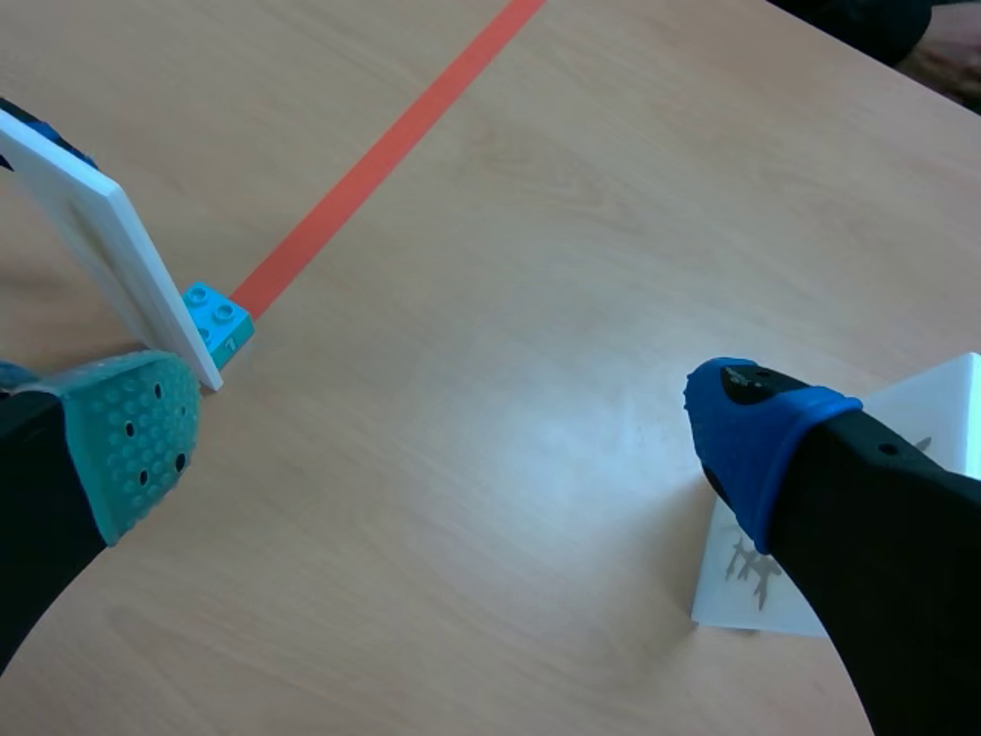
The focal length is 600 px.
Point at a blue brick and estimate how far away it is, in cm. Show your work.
Position in the image: (223, 322)
Endpoints: (204, 284), (237, 349)
Size in the image = √((237 - 204)² + (349 - 284)²) = 73 px
Real size ≈ 3.7 cm
Distance = focal length · real size / size in the image = 600 · 3.7 / 73 = 30.4 cm
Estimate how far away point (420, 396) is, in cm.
32.3
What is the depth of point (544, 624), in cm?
29.1
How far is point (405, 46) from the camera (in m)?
0.420
